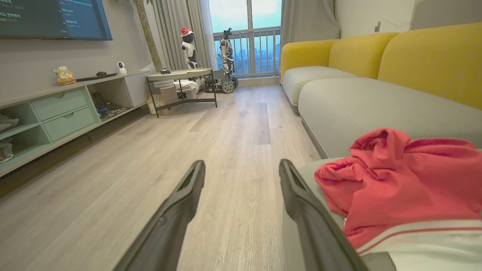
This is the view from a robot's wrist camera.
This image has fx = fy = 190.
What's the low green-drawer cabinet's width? 0.5 ft.
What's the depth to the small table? 6.6 ft.
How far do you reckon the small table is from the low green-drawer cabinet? 3.5 ft.
